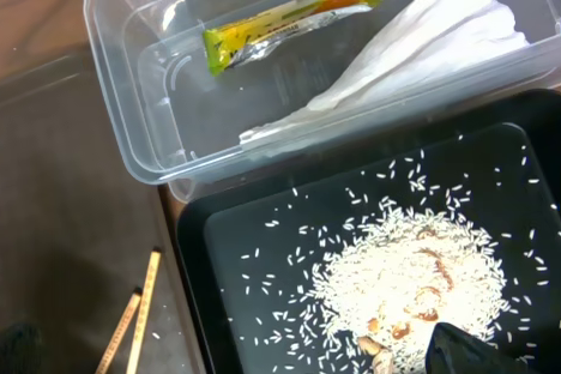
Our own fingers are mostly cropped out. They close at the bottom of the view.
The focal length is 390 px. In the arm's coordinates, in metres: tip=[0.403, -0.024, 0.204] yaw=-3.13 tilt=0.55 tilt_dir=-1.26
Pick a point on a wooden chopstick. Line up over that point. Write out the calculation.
Wooden chopstick: at (142, 321)
Spot straight below the gripper: (279, 284)
Gap right in the picture: about -0.111 m
Gap up in the picture: about -0.033 m
Picture right, in the arm's axes = (cos(yaw), sin(yaw)) = (cos(-3.13), sin(-3.13)) = (-1.000, -0.012)
Picture up, in the arm's axes = (-sin(yaw), cos(yaw)) = (0.012, -1.000)
Move = gap right * picture right + gap up * picture up = -0.111 * (-1.000, -0.012) + (-0.033) * (0.012, -1.000) = (0.111, 0.034) m
Target = tip + move = (0.403, -0.024) + (0.111, 0.034) = (0.514, 0.010) m
Length of the move = sqrt(0.111^2 + 0.034^2) = 0.116 m
Lined up before moving (within 0.02 m)? 0.116 >= 0.02, so no
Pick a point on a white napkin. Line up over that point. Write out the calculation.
White napkin: at (445, 35)
Spot straight below the gripper: (279, 284)
Gap right in the picture: about 0.120 m
Gap up in the picture: about 0.179 m
Picture right, in the arm's axes = (cos(yaw), sin(yaw)) = (cos(-3.13), sin(-3.13)) = (-1.000, -0.012)
Picture up, in the arm's axes = (-sin(yaw), cos(yaw)) = (0.012, -1.000)
Move = gap right * picture right + gap up * picture up = 0.120 * (-1.000, -0.012) + 0.179 * (0.012, -1.000) = (-0.118, -0.180) m
Target = tip + move = (0.403, -0.024) + (-0.118, -0.180) = (0.285, -0.204) m
Length of the move = sqrt((-0.118)^2 + (-0.180)^2) = 0.215 m
Lined up before moving (within 0.02 m)? 0.215 >= 0.02, so no
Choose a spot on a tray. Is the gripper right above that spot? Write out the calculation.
Tray: at (469, 149)
Spot straight below the gripper: (279, 284)
Gap right in the picture: about 0.139 m
Gap up in the picture: about 0.100 m
Picture right, in the arm's axes = (cos(yaw), sin(yaw)) = (cos(-3.13), sin(-3.13)) = (-1.000, -0.012)
Picture up, in the arm's axes = (-sin(yaw), cos(yaw)) = (0.012, -1.000)
Move = gap right * picture right + gap up * picture up = 0.139 * (-1.000, -0.012) + 0.100 * (0.012, -1.000) = (-0.138, -0.102) m
Target = tip + move = (0.403, -0.024) + (-0.138, -0.102) = (0.265, -0.126) m
Length of the move = sqrt((-0.138)^2 + (-0.102)^2) = 0.172 m
Lined up (within 0.02 m)? 0.172 >= 0.02, so no
